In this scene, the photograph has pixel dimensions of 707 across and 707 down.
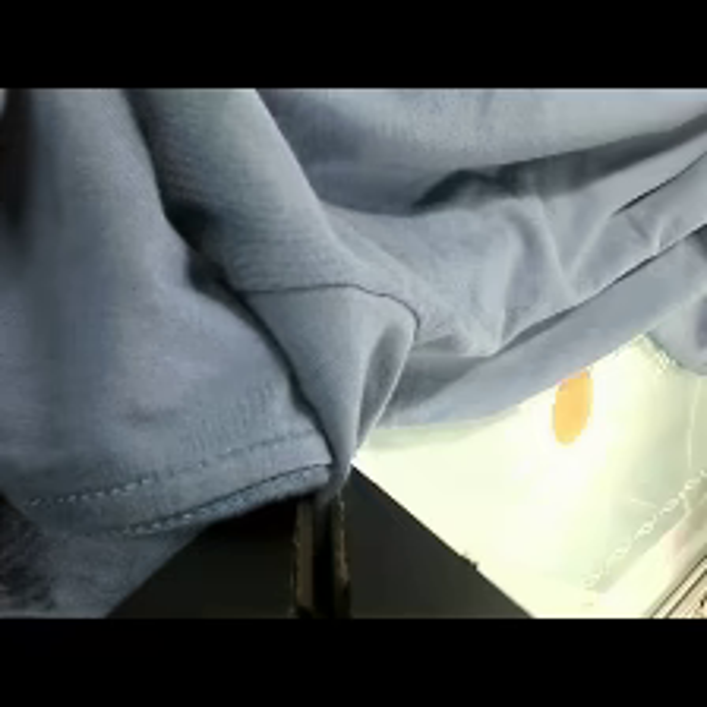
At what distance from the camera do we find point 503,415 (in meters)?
0.33

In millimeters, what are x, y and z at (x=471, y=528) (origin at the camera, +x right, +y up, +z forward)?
(62, -71, 330)

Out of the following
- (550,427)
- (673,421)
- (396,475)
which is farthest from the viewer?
(673,421)

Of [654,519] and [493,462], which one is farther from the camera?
[654,519]

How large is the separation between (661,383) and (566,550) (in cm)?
11.9

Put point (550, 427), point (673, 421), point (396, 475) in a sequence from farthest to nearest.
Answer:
point (673, 421)
point (550, 427)
point (396, 475)

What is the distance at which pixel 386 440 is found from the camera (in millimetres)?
280

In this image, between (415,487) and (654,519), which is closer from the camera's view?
(415,487)

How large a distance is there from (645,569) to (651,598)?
0.03 meters

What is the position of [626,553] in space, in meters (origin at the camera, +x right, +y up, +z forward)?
(0.177, -0.112, 0.452)

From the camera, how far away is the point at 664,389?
44.4 cm

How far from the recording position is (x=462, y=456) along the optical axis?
315mm

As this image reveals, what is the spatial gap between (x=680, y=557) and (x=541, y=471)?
0.22 m

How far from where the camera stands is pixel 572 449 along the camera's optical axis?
1.249ft

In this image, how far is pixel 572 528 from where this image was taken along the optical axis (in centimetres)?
39.7

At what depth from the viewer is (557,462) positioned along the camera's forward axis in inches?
14.64

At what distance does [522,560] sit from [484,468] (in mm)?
67

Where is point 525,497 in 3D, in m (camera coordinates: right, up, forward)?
(0.092, -0.062, 0.357)

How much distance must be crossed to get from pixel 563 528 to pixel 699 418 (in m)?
0.17

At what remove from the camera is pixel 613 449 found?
41.2 centimetres

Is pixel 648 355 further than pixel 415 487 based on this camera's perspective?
Yes

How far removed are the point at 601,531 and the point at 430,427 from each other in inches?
7.10

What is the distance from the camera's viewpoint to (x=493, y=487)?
13.24 inches
